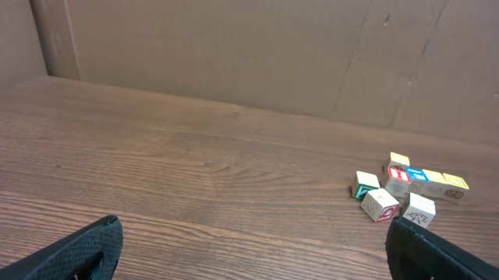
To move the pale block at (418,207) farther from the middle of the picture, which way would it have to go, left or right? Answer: right
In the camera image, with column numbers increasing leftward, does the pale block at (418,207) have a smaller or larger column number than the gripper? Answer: smaller
